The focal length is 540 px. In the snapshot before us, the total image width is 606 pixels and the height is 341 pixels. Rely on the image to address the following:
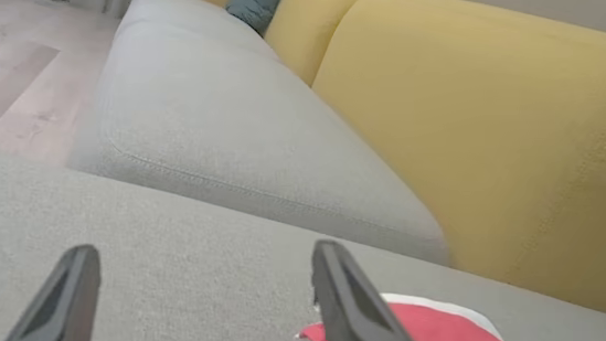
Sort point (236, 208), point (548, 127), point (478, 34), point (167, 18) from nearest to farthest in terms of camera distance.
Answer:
point (236, 208), point (548, 127), point (478, 34), point (167, 18)

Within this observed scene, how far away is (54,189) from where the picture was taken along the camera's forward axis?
0.420 m

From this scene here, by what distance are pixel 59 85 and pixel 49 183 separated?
1.622 m

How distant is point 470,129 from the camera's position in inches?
38.41

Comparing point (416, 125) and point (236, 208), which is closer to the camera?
point (236, 208)

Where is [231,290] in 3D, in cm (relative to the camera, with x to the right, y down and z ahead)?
(-5.0, 8.5, 37.3)

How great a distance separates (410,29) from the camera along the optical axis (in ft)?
4.278

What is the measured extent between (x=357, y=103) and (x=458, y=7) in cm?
31.7

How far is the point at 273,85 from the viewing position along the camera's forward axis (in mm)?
1281

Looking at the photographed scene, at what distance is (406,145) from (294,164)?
41.6cm

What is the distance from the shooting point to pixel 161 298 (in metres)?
0.333

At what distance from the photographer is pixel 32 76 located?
1.852 m

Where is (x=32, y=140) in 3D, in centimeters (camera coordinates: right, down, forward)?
(-72.7, -8.5, 136.8)

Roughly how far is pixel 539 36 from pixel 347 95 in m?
0.611

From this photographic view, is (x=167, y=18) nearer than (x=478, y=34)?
No

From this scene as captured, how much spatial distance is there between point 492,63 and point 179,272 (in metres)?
0.773

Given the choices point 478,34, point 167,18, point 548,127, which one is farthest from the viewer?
point 167,18

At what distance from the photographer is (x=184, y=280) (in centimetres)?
36.0

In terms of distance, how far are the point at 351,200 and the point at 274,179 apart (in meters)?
0.120

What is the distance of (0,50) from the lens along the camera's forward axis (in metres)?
1.964

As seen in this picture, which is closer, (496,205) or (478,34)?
(496,205)

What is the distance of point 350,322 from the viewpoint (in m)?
0.084

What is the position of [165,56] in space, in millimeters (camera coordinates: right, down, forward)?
(-287, -238, 1115)
